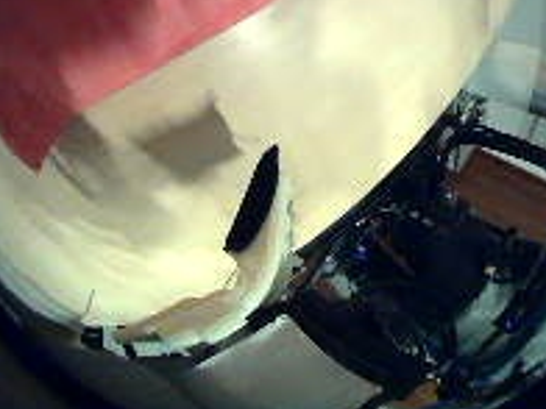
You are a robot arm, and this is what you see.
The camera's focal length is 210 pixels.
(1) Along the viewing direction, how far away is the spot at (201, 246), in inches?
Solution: 5 in, roughly.
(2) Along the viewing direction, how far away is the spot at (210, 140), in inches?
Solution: 3 in, roughly.
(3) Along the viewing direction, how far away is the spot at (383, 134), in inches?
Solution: 5 in, roughly.
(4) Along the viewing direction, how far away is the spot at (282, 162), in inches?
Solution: 4 in, roughly.
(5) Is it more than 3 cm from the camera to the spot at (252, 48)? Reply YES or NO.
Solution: YES
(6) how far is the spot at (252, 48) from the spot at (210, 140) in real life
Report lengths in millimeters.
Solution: Roughly 41 mm in a straight line.
